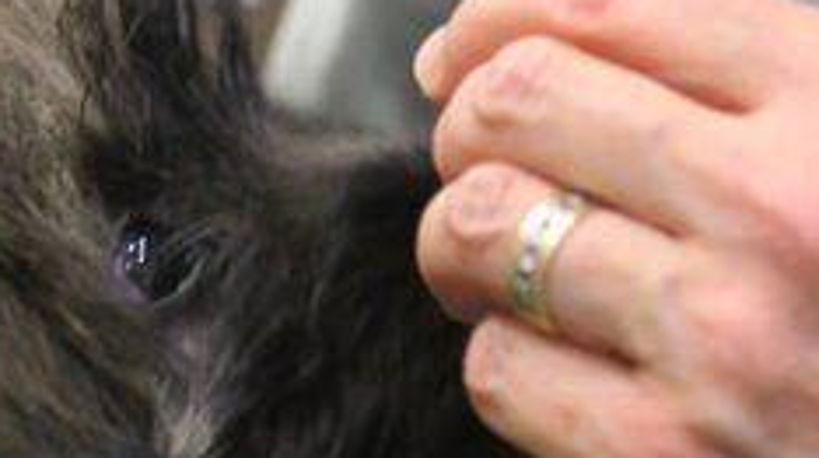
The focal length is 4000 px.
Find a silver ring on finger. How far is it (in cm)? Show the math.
Location: (540, 253)
Endpoints: (526, 323), (561, 194)
Size in the image = sqrt((561 - 526)^2 + (323 - 194)^2) = 134 px
Physical size: about 2.0 cm
Distance from the camera = focal length * physical size / size in the image = 4000 * 2.0 / 134 = 59.7 cm
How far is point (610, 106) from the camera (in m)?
0.585
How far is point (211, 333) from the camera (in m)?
0.677
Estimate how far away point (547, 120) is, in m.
0.590
